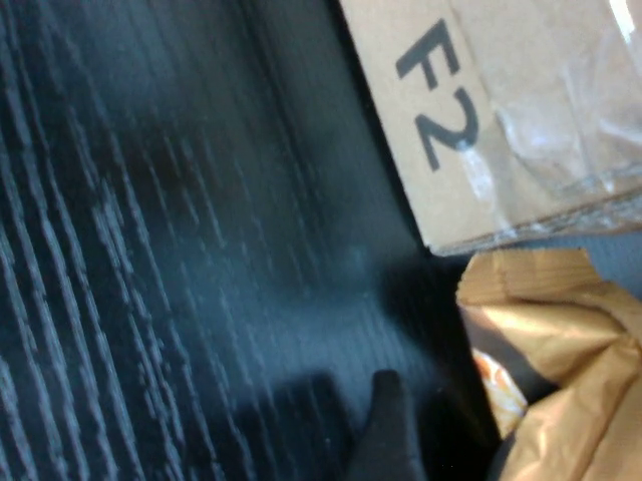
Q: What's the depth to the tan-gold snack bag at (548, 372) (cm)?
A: The depth is 14.2 centimeters.
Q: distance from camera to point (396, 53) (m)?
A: Looks like 0.132 meters.
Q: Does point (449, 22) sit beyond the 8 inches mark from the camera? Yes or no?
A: No.
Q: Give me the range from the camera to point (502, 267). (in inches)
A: About 5.6 inches.
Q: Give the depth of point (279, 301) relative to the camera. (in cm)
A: About 13.1 centimeters.
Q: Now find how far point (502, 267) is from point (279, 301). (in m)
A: ~0.053 meters
